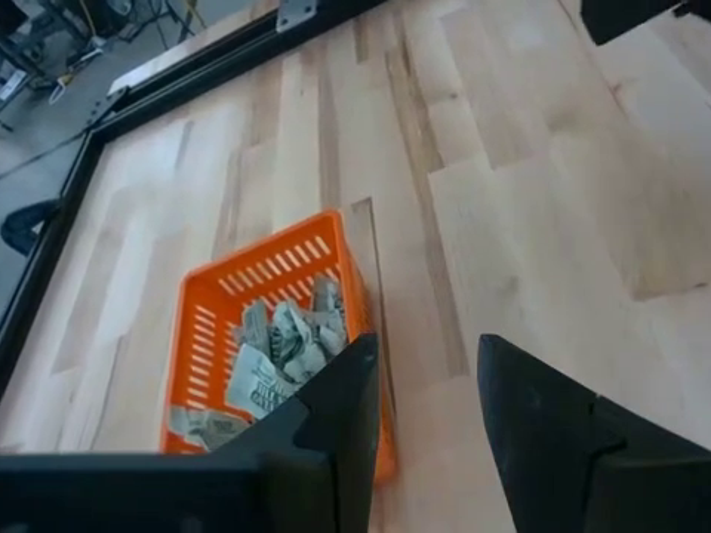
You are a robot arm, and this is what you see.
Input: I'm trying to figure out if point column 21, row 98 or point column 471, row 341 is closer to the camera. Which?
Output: point column 471, row 341
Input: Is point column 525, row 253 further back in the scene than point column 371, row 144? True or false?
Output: False
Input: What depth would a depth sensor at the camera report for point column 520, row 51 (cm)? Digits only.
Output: 36.7
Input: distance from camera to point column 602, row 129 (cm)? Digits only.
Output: 29.1
